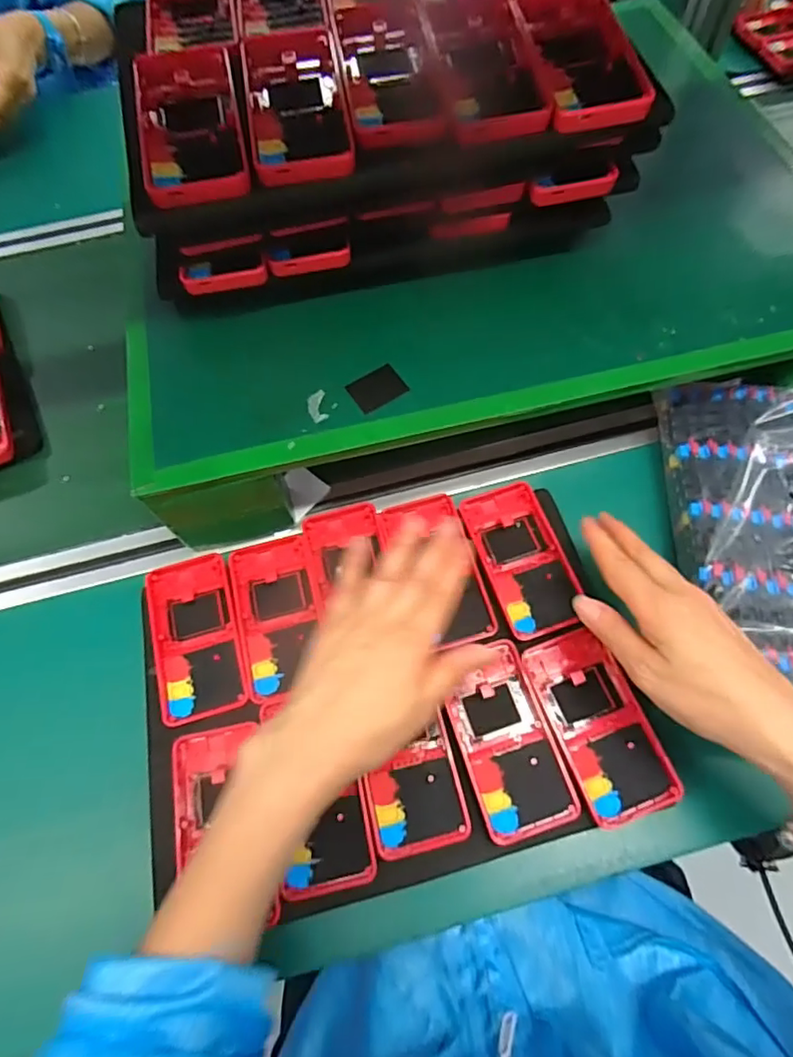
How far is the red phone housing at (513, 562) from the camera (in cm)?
44.4
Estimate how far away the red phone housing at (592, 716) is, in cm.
38.9
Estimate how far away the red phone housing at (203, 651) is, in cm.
42.7
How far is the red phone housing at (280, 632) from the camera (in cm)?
42.9
